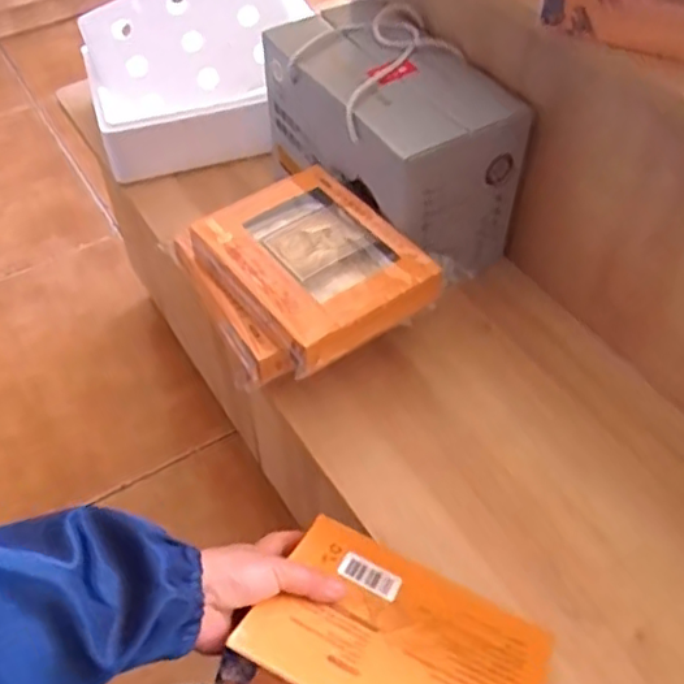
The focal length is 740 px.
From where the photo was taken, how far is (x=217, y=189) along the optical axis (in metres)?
0.970

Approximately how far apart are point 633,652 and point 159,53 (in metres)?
0.842

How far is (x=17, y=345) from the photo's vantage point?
4.255ft

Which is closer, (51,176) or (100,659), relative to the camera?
(100,659)

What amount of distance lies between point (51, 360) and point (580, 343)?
914 millimetres

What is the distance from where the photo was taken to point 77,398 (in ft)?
4.067

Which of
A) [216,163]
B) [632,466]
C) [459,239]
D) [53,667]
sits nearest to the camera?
[53,667]

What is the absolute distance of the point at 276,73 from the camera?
809mm

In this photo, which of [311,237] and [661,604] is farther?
[311,237]

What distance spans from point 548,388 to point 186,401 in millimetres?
686

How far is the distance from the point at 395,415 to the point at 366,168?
9.63 inches

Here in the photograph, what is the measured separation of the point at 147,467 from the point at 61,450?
146mm

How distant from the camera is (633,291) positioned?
71.2 centimetres

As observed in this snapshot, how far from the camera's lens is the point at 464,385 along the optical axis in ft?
2.390

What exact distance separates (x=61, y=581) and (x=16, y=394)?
0.927 meters

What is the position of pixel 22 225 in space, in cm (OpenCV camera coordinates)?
(-66.9, -24.4, 152.2)

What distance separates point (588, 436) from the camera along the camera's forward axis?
0.712m

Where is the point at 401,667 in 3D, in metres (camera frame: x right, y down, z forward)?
(0.038, 0.212, 0.481)

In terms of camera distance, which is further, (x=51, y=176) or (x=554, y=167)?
(x=51, y=176)

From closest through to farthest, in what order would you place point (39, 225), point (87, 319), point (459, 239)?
point (459, 239) → point (87, 319) → point (39, 225)

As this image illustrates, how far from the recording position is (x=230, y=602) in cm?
46.8

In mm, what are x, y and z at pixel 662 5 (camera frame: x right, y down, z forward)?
(238, -250, 559)

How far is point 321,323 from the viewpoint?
2.116 feet
